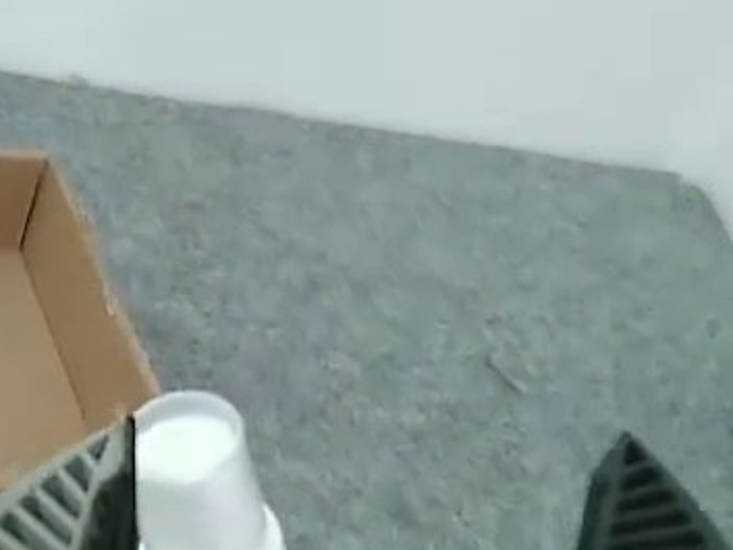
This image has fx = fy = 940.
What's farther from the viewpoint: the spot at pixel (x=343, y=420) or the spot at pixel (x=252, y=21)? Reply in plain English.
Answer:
I think the spot at pixel (x=252, y=21).
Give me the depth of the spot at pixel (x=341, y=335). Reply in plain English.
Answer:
Around 52.8 centimeters.
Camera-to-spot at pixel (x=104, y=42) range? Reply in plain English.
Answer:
That's 55.6 centimeters.
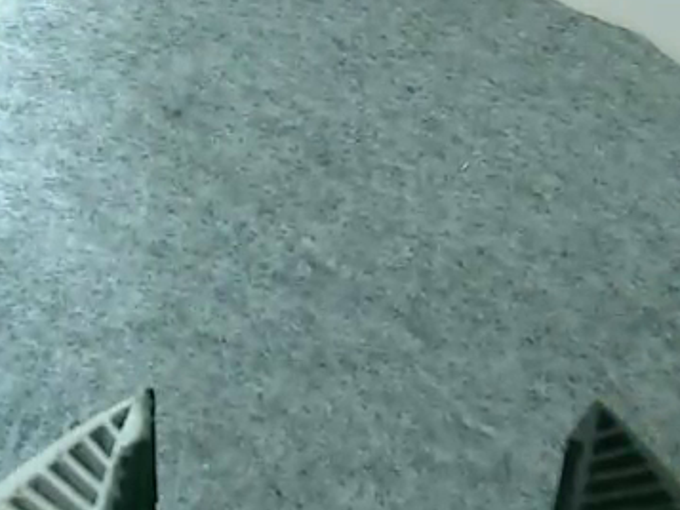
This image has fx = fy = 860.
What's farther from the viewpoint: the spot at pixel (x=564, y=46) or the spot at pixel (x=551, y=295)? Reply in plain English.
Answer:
I think the spot at pixel (x=564, y=46).
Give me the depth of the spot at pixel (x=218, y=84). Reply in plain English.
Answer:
Around 34.0 centimeters.
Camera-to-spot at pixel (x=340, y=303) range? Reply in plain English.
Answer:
That's 28.0 centimeters.
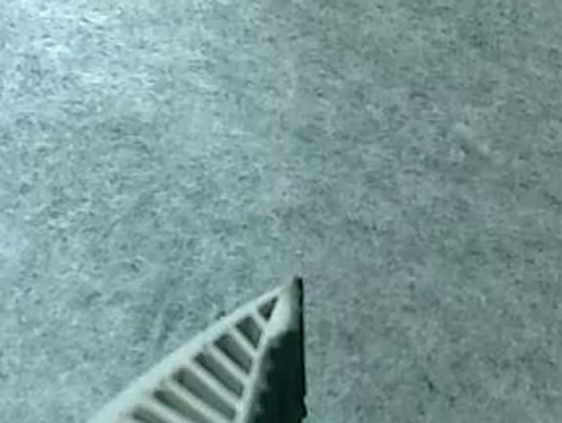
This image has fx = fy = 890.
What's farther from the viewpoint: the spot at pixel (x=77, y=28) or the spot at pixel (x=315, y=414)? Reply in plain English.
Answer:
I think the spot at pixel (x=77, y=28).
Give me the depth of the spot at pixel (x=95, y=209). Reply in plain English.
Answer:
Around 24.9 centimeters.
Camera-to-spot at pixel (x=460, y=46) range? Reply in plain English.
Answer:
That's 31.3 centimeters.
